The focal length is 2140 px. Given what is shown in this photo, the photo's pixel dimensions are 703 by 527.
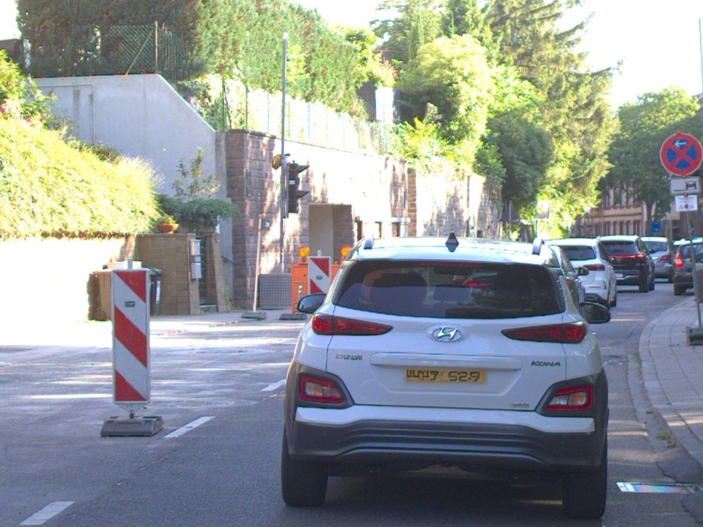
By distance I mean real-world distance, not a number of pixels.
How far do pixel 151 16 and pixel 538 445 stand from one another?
37527 mm

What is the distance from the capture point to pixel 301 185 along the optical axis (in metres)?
47.3

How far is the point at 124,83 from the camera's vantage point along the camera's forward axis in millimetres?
46853

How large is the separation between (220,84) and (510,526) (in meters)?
36.4

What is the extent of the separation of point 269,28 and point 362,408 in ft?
132

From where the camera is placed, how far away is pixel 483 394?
11015 millimetres

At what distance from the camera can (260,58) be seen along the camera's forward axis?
1960 inches

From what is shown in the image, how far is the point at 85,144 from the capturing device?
3937 cm

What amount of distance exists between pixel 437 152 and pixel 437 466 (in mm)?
56689

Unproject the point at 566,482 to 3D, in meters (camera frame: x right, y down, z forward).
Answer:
(1.14, 1.16, 11.34)

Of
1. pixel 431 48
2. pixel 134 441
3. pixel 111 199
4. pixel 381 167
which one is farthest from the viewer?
pixel 431 48

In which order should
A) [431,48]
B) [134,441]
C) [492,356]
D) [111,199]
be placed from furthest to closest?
[431,48] → [111,199] → [134,441] → [492,356]

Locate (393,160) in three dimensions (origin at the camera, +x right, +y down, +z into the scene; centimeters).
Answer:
(117, -284, 5936)

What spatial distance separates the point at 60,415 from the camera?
1846 cm

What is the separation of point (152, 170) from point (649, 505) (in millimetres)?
29796

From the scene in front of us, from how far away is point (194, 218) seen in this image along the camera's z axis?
1738 inches

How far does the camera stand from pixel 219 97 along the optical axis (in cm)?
4750

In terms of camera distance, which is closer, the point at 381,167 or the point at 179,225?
the point at 179,225

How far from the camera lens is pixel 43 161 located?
114 feet

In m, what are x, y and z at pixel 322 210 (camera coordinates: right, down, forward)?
(-0.70, -1.27, 51.46)

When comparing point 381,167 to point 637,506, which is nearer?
point 637,506

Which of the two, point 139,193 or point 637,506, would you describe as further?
point 139,193

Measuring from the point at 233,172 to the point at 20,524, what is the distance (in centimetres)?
3508
